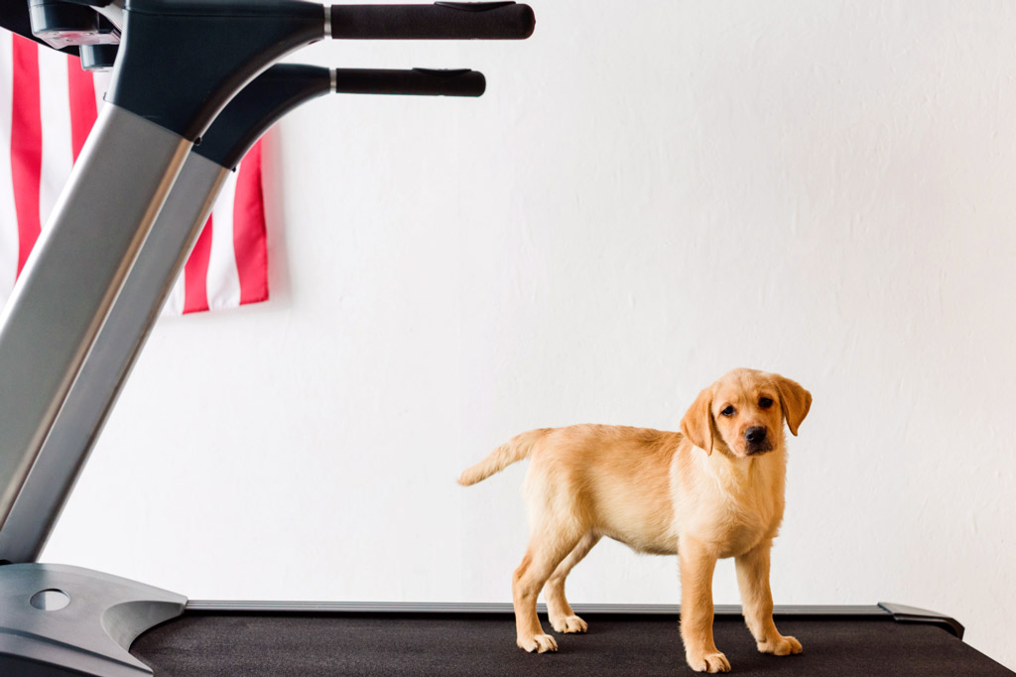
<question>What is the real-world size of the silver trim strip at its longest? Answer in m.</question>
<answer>1.24 m</answer>
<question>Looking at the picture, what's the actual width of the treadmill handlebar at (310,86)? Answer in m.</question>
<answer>0.05 m</answer>
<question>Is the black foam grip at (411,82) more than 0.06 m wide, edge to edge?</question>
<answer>No</answer>
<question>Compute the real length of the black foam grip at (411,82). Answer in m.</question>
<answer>0.22 m</answer>
